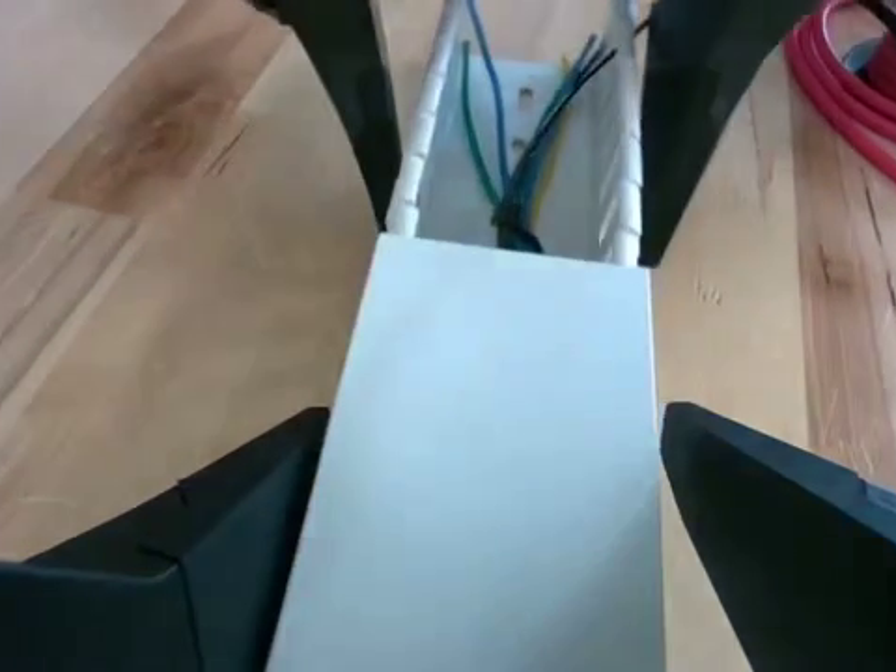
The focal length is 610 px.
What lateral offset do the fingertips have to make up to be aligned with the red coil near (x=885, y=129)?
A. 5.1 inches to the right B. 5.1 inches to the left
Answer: A
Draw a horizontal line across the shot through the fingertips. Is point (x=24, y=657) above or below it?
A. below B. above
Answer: A
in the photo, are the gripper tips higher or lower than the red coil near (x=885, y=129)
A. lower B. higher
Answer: A
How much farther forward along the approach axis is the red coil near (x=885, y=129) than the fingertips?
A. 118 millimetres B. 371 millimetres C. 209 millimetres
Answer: A
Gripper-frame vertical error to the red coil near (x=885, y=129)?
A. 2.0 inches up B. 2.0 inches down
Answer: A
